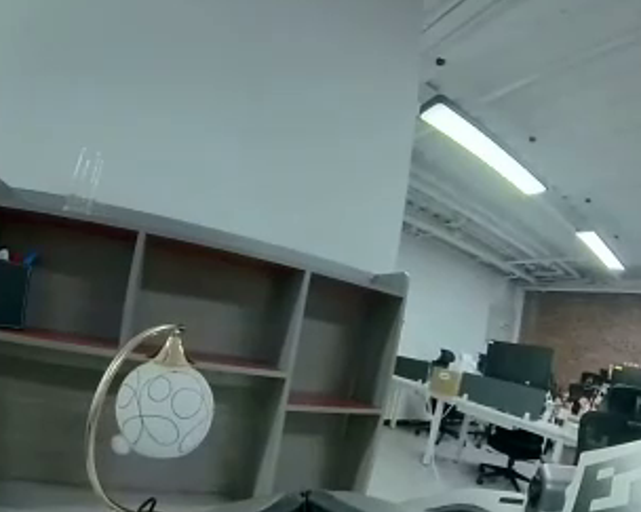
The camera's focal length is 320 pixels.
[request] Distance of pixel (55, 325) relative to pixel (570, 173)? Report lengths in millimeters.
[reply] around 3486 millimeters
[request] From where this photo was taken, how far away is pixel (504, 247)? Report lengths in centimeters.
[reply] around 433.6 centimeters
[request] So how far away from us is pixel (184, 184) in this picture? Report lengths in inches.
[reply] around 26.4 inches
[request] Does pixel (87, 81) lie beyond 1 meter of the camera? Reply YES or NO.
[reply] NO
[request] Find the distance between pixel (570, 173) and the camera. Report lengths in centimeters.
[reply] around 250.7 centimeters
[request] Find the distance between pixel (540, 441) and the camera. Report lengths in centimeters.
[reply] around 232.0 centimeters
